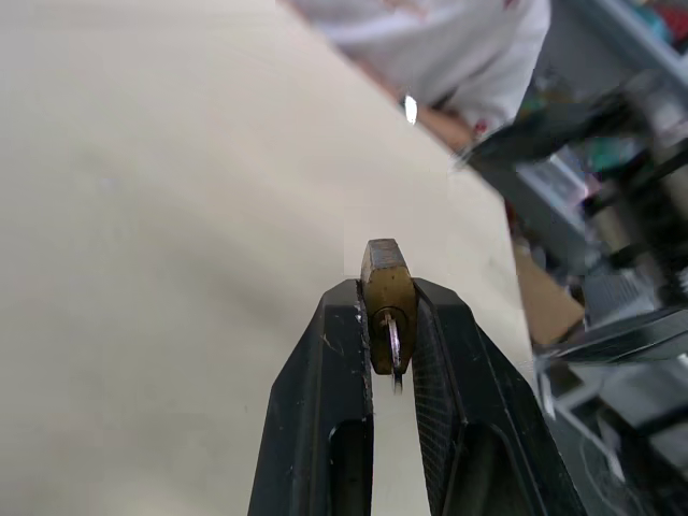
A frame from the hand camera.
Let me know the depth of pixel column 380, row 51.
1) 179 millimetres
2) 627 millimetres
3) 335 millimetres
2
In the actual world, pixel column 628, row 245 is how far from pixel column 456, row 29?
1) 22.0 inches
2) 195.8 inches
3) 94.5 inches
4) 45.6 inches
1
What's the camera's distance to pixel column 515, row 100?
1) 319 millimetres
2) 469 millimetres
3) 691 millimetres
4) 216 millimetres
3
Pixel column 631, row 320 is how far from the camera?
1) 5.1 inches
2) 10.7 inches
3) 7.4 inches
1
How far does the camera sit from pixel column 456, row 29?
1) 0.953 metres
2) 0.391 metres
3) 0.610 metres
3
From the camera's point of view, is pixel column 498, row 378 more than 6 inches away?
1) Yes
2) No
2
